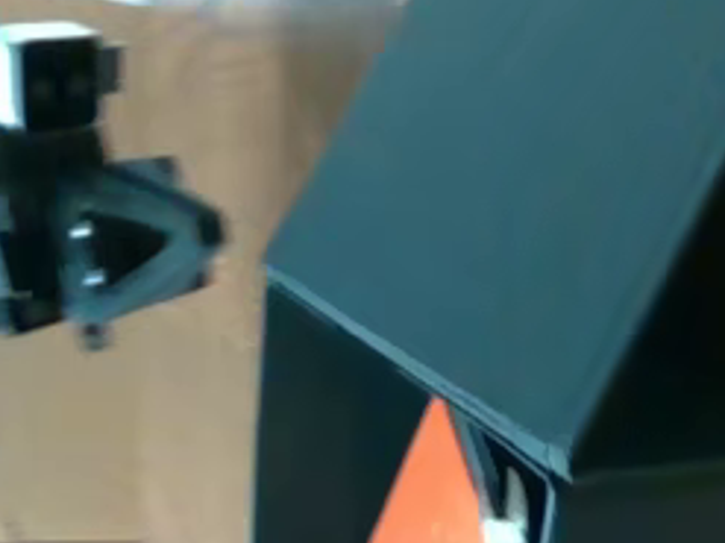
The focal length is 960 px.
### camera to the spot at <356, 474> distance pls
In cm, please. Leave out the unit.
37.3

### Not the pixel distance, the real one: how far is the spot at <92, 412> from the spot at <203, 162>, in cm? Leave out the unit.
40.0

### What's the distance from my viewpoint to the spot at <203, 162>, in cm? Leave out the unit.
81.3

